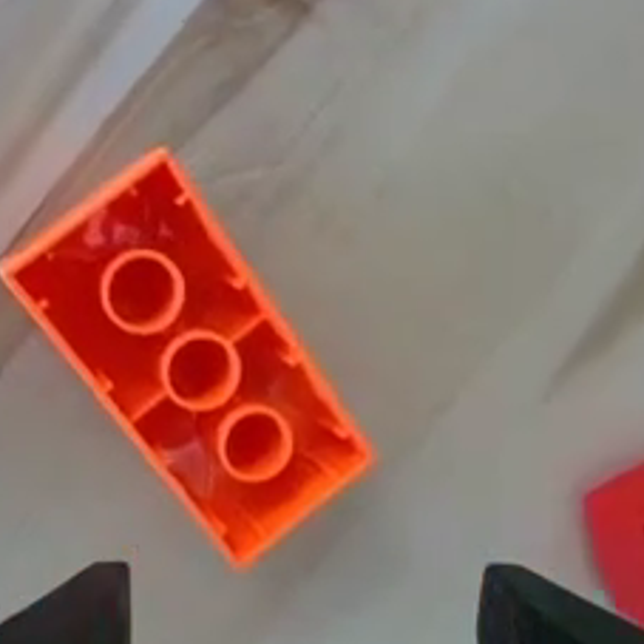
The red-orange brick at pixel (188,356) lands on which side, right or left, if the image is flipped side-to-side? right
If only the left half of the picture were kept, would the red-orange brick at pixel (188,356) be cropped out? no
